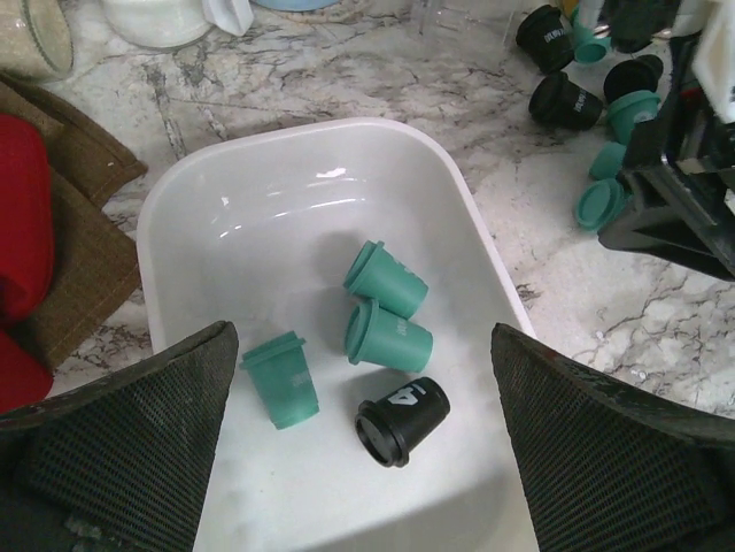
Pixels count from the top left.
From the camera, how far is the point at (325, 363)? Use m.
0.256 metres
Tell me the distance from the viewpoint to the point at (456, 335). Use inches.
10.7 inches
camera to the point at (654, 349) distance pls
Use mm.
281 millimetres
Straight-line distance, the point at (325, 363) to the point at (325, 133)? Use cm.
12.6 centimetres
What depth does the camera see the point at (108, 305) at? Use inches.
10.0 inches
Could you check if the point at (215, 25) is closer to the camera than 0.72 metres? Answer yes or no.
yes
